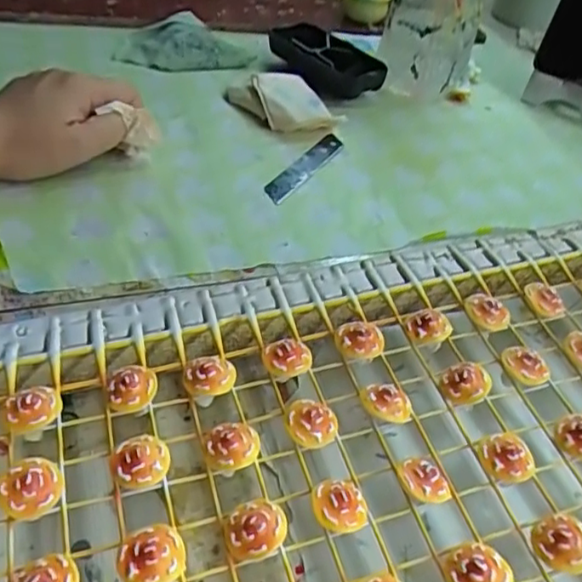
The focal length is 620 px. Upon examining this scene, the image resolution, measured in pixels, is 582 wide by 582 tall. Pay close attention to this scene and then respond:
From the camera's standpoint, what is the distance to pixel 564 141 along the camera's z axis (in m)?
0.512

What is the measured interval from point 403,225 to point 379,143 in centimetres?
10.5

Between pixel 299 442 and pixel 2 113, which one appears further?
pixel 2 113

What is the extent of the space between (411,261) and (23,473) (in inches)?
7.38

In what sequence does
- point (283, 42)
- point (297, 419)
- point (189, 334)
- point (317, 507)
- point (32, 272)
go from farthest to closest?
1. point (283, 42)
2. point (32, 272)
3. point (189, 334)
4. point (297, 419)
5. point (317, 507)

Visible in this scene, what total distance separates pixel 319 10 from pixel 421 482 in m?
0.605

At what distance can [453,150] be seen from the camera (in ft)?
1.568

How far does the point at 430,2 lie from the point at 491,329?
32.8 centimetres

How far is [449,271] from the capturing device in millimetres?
295

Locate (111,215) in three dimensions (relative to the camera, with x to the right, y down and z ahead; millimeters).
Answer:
(-104, -44, 359)

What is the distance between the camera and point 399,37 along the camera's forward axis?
509mm

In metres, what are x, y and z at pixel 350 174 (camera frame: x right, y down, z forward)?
(0.041, -0.081, 0.428)

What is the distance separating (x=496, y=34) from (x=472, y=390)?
572 mm

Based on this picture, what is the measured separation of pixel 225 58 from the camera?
20.87 inches

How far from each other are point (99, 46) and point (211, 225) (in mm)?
320

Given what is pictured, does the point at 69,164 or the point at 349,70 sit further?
the point at 349,70

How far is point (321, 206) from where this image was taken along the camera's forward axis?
389mm

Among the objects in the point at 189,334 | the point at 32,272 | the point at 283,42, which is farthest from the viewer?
the point at 283,42

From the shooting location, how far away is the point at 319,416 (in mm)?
223

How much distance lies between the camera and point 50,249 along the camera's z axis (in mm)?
329

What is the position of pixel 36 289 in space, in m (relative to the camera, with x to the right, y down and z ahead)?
(-0.127, -0.001, 0.309)

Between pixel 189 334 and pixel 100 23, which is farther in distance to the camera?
pixel 100 23

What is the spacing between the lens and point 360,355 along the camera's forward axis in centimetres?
25.1
